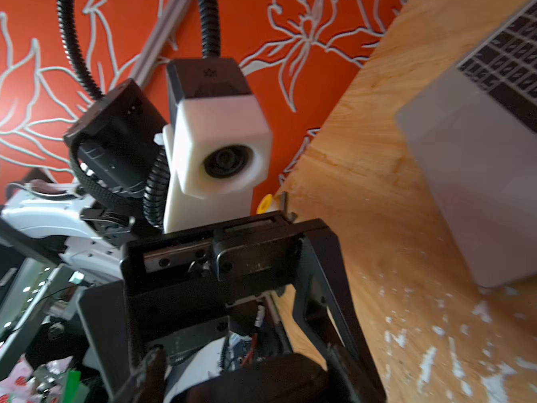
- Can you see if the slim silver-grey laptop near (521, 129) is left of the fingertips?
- no
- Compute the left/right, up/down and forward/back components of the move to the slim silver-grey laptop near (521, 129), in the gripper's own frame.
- 263 mm right, 37 mm up and 204 mm forward
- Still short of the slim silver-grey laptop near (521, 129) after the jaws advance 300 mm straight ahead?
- no
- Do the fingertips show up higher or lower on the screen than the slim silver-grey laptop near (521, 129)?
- lower
